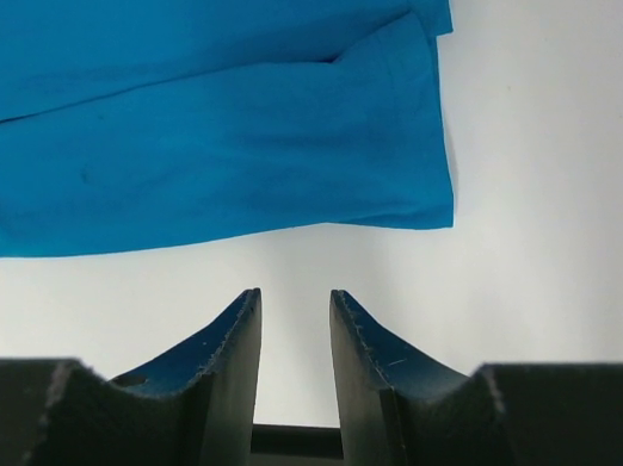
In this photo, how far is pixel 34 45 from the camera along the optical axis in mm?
299

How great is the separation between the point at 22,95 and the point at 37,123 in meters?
0.02

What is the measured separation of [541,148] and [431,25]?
0.09 m

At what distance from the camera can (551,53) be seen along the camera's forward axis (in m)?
0.23

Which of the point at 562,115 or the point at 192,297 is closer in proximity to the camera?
the point at 562,115

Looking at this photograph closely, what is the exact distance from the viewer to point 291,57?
259mm

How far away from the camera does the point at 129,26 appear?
0.28 m

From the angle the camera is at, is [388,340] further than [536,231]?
No

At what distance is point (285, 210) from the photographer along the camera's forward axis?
11.80 inches

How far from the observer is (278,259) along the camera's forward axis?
0.33 metres

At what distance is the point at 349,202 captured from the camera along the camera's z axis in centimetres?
28.5

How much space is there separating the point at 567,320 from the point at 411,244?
11.1cm

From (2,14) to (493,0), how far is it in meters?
0.31

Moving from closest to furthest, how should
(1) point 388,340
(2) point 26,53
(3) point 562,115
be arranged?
(1) point 388,340, (3) point 562,115, (2) point 26,53

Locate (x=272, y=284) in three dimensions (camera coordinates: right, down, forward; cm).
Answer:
(-3.0, 4.0, 33.5)

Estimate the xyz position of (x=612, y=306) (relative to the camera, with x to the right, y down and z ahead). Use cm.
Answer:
(18.7, 4.6, 27.8)

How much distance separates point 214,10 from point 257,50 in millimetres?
35

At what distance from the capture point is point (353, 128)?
0.27m

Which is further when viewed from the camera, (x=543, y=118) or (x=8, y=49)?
(x=8, y=49)

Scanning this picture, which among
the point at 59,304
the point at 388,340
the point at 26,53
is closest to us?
the point at 388,340

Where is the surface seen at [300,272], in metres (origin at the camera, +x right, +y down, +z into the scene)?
(-0.009, 0.030, 0.325)

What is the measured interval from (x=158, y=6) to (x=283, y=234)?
16.5 cm

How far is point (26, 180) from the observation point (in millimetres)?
345
